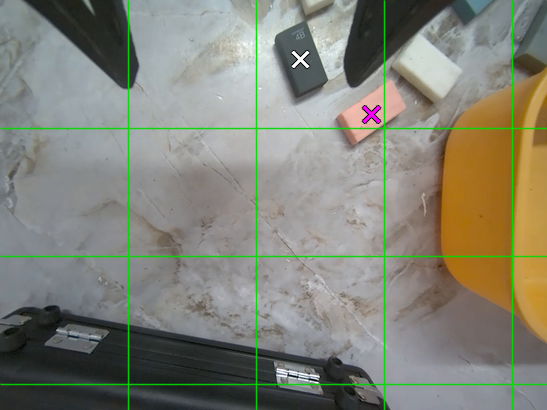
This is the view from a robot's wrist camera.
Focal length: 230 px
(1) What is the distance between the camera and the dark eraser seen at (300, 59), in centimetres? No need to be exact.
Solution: About 17cm.
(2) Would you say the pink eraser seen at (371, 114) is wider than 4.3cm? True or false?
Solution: false
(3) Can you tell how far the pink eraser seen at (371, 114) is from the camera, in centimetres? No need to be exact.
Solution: Depth: 18cm.
